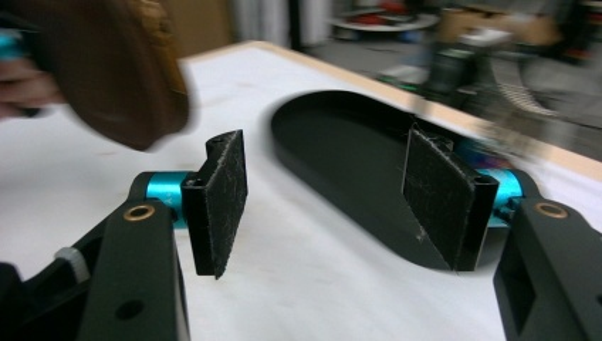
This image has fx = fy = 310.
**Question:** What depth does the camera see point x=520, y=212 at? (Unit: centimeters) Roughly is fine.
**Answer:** 7 centimeters.

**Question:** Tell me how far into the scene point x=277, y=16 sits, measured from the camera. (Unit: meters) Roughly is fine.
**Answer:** 1.40 meters.

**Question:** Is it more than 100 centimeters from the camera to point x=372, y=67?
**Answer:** Yes.

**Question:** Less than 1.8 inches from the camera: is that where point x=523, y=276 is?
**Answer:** No.

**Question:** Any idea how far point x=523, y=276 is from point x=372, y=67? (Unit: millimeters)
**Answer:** 2289 millimeters.

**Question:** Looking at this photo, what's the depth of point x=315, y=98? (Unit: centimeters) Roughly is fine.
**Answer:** 42 centimeters.

